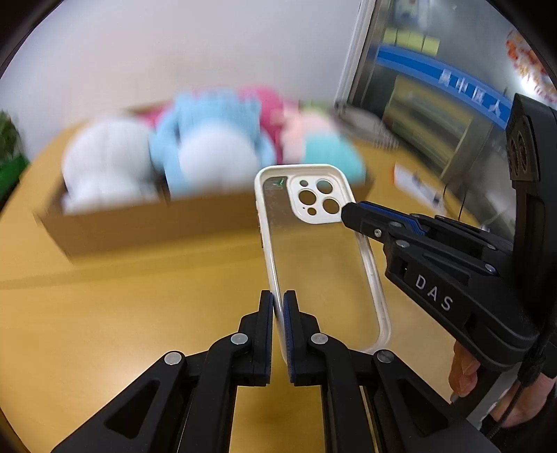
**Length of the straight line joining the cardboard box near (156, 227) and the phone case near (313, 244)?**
6.7 in

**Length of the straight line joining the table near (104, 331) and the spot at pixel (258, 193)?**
8.4 in

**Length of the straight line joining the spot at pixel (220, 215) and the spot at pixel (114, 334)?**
7.1 in

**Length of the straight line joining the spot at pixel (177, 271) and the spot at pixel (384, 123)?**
41.1 in

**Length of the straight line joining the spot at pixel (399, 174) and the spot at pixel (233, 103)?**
18.7 in

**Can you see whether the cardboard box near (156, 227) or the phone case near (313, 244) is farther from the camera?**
The cardboard box

